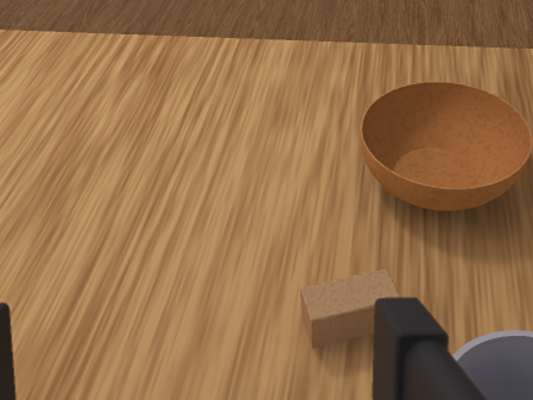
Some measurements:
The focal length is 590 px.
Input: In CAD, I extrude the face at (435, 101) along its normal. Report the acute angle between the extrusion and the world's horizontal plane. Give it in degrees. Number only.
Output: 16
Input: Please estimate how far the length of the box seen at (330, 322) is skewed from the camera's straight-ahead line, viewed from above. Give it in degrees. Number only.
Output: 81
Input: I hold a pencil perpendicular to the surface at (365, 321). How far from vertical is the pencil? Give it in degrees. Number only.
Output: 90
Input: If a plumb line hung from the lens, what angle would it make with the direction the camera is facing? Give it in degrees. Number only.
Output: 43
